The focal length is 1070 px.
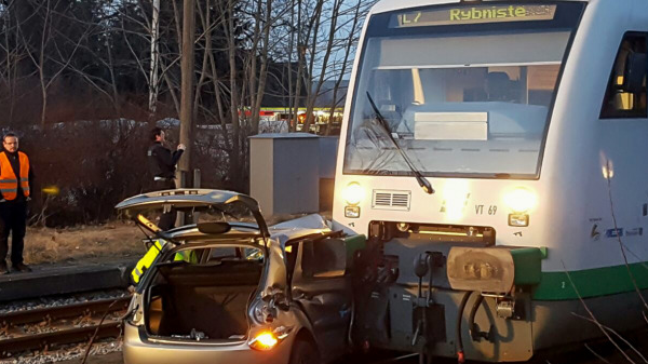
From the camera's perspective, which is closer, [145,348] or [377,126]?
[145,348]

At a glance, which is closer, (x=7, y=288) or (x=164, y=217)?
(x=7, y=288)

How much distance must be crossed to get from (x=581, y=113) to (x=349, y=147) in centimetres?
212

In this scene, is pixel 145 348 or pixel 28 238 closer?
pixel 145 348

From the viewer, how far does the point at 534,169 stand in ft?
28.1

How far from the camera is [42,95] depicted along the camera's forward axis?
2746cm

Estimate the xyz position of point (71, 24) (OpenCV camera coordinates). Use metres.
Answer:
(-7.82, -4.89, 32.98)

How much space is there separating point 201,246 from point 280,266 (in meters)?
0.89

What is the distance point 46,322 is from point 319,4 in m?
16.8

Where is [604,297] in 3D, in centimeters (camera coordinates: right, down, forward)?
(232, 96, 886)

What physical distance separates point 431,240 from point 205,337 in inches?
83.4

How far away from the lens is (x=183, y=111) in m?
17.7

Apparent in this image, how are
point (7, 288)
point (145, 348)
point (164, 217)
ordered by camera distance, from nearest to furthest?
point (145, 348), point (7, 288), point (164, 217)

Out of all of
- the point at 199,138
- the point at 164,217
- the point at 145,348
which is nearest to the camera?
the point at 145,348

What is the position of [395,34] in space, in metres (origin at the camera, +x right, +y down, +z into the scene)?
(0.64, -1.33, 9.61)

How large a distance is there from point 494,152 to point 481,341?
1.56 m

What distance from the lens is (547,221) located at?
845 cm

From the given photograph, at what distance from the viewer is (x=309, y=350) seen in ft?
27.4

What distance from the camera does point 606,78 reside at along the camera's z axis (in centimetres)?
875

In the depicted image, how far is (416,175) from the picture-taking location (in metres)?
9.13

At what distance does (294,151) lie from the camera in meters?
20.8

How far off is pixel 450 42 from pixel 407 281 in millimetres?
2120

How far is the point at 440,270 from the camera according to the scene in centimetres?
883
